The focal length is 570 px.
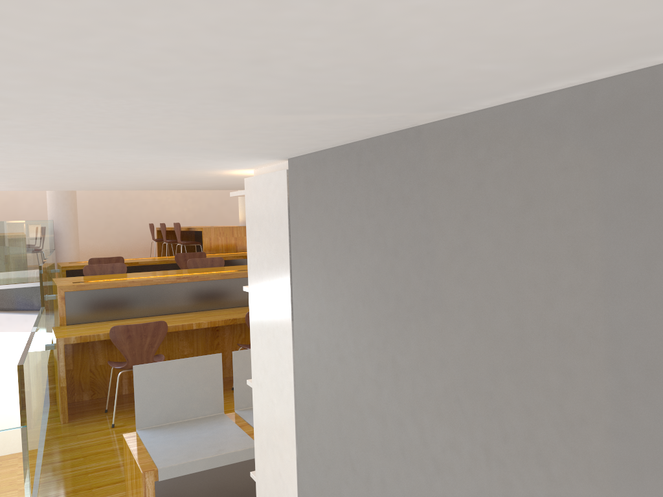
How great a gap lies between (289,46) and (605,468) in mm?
667

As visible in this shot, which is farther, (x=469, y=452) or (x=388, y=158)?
(x=388, y=158)

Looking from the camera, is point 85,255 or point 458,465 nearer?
point 458,465

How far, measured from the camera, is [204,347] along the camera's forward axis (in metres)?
4.97

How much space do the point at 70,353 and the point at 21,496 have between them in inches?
79.8

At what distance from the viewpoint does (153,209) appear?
1139 cm

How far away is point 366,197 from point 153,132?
457 mm

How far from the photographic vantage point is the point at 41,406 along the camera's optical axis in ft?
11.4

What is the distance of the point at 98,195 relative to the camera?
10900mm

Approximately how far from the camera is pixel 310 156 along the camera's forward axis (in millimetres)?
1476

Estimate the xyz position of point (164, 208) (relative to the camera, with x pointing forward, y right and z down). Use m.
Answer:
(11.49, -3.35, -0.81)

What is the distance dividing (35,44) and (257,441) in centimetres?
164

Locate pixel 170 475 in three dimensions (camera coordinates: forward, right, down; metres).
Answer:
(2.46, -0.69, 0.98)

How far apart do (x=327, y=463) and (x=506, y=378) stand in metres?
0.73

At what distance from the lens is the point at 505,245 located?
35.4 inches

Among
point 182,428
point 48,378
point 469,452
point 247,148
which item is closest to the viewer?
point 469,452

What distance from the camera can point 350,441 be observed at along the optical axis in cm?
137

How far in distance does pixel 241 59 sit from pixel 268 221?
3.82 feet

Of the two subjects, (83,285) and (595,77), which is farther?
(83,285)

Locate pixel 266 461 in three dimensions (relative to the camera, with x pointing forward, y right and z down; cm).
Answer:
(188, -21, 69)

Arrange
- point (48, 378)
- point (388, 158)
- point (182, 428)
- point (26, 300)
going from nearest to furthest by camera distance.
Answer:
point (388, 158) < point (182, 428) < point (48, 378) < point (26, 300)

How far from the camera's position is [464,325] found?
99 centimetres

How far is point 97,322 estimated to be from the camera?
457cm
